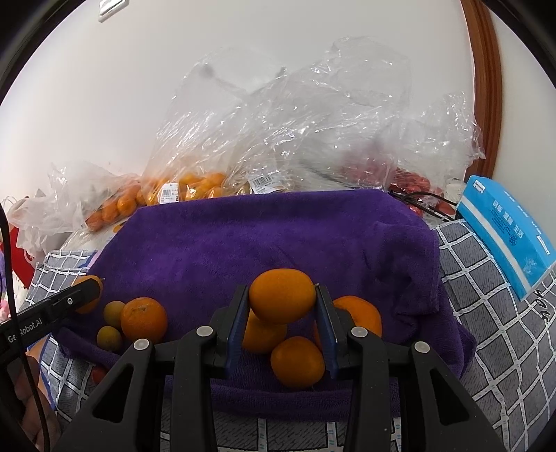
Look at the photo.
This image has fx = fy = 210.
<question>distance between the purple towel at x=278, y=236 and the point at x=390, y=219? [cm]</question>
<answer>11.8 cm.</answer>
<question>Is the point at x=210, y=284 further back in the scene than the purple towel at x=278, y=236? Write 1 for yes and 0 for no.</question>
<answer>0</answer>
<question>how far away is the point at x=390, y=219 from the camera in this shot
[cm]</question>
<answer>19.2 cm.</answer>
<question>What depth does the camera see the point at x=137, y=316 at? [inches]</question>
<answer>5.0 in.</answer>
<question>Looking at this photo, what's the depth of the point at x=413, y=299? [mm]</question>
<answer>128 mm.</answer>
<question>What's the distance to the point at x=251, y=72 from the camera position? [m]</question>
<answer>0.284 m.</answer>
